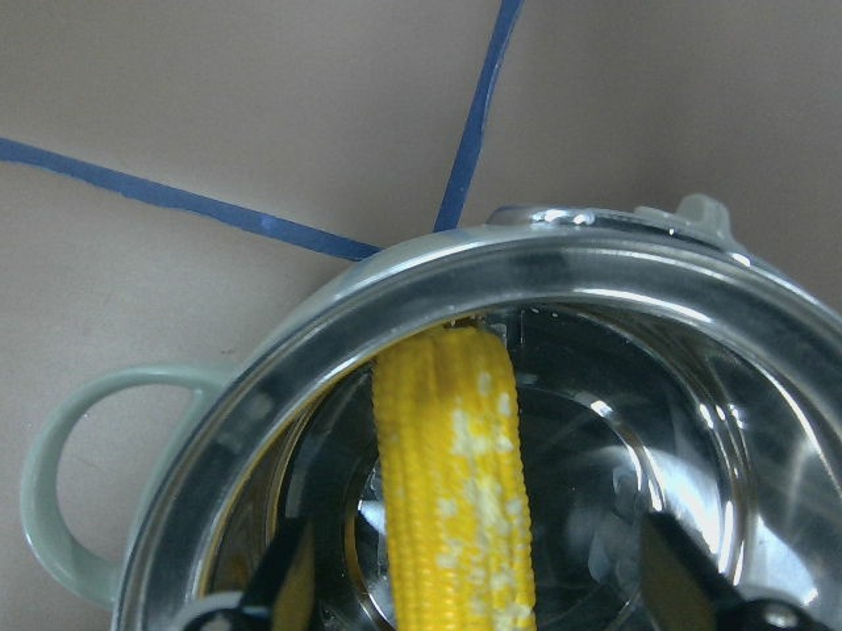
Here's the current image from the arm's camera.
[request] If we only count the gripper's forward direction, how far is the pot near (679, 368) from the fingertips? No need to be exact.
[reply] ~75 millimetres.
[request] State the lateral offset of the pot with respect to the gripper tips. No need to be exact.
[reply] 83 millimetres to the right.
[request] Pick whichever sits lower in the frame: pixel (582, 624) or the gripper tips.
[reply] Pixel (582, 624).
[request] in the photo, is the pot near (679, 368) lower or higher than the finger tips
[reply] Higher.
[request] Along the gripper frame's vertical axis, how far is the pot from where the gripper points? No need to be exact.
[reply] 30 millimetres up.
